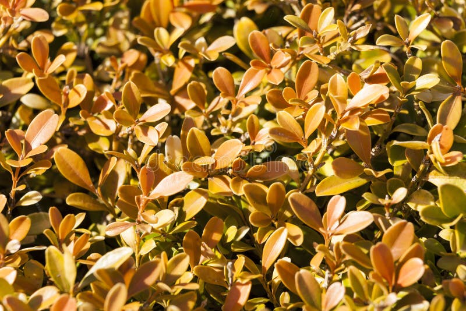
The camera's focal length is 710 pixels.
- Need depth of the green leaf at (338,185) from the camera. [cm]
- Approx. 29.5 centimeters
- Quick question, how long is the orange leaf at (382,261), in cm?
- Approx. 1.6 centimeters
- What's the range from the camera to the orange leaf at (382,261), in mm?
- Approx. 256 millimeters
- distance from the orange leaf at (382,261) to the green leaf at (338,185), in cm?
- Approx. 4.8 centimeters
